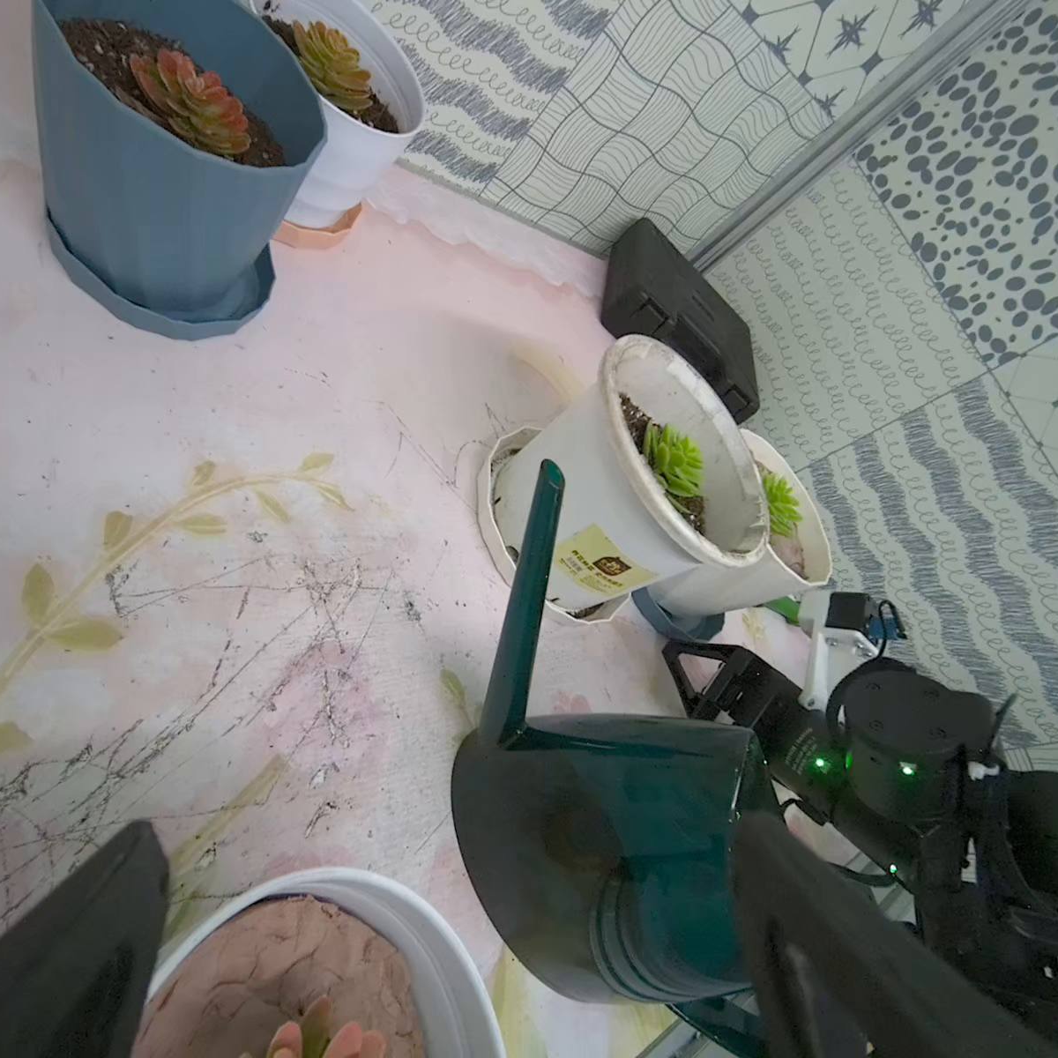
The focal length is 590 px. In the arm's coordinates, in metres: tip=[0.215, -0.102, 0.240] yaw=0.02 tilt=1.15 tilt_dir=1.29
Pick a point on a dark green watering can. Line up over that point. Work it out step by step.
Dark green watering can: at (598, 806)
Spot straight below the gripper: (244, 891)
Gap right in the picture ≈ 0.176 m
Gap up in the picture ≈ 0.040 m
Picture right, in the arm's axes = (cos(yaw), sin(yaw)) = (cos(0.02), sin(0.02)) = (1.000, 0.020)
Picture up, in the arm's axes = (-sin(yaw), cos(yaw)) = (-0.020, 1.000)
Move = gap right · picture right + gap up · picture up = 0.176 · (1.000, 0.020) + 0.040 · (-0.020, 1.000) = (0.175, 0.044) m
New position = tip + move = (0.215, -0.102) + (0.175, 0.044) = (0.390, -0.058) m
Distance to move = √(0.175² + 0.044²) = 0.180 m
Lined up already (within 0.02 m)? 0.180 ≥ 0.02, so no
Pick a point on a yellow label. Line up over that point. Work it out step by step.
Yellow label: at (592, 560)
Spot straight below the gripper: (244, 891)
Gap right in the picture ≈ 0.222 m
Gap up in the picture ≈ 0.195 m
Picture right, in the arm's axes = (cos(yaw), sin(yaw)) = (cos(0.02), sin(0.02)) = (1.000, 0.020)
Picture up, in the arm's axes = (-sin(yaw), cos(yaw)) = (-0.020, 1.000)
Move = gap right · picture right + gap up · picture up = 0.222 · (1.000, 0.020) + 0.195 · (-0.020, 1.000) = (0.218, 0.199) m
New position = tip + move = (0.215, -0.102) + (0.218, 0.199) = (0.433, 0.097) m
Distance to move = √(0.218² + 0.199²) = 0.295 m
Lined up already (within 0.02 m)? 0.295 ≥ 0.02, so no
